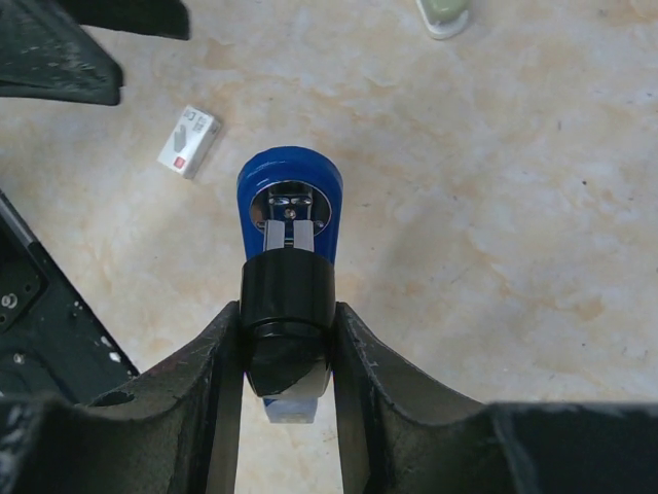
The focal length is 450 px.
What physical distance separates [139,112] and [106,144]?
44mm

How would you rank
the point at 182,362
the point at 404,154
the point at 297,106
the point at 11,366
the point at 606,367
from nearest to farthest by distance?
the point at 182,362
the point at 606,367
the point at 404,154
the point at 297,106
the point at 11,366

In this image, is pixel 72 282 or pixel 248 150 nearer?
pixel 248 150

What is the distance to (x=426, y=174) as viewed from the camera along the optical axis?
33.3 centimetres

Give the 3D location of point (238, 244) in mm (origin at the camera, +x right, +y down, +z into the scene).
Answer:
(-75, -2, 361)

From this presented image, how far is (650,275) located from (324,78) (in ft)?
0.880

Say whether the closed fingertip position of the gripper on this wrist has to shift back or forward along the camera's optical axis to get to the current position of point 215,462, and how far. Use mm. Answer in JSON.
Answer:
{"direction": "back", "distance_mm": 58}

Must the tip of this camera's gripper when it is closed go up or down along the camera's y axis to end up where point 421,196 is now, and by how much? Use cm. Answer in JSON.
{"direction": "up", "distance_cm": 5.9}

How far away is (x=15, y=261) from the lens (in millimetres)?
399

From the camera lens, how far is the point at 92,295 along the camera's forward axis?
15.24 inches

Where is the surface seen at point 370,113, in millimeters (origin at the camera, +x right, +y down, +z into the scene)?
(32, -103, 348)

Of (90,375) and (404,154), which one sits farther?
(90,375)

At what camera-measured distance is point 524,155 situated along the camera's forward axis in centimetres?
31.9

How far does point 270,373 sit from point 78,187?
0.369m

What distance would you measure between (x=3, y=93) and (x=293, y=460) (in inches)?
11.71

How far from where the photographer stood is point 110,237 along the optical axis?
0.390m

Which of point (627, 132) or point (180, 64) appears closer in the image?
point (627, 132)

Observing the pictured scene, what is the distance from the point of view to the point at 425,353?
1.043ft

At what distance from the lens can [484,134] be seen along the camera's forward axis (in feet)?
1.073

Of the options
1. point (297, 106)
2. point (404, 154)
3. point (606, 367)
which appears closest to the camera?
point (606, 367)

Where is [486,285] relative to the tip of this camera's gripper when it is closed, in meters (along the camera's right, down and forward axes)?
(0.122, 0.005, 0.166)

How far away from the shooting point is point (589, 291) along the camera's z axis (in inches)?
11.80

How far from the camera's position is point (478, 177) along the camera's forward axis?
1.065 feet

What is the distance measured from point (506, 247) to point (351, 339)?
9.33 inches

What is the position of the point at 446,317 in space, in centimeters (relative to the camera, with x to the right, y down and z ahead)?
(8.2, 5.0, 31.8)

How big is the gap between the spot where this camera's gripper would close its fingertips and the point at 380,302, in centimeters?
18.9

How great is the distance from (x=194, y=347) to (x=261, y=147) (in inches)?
11.32
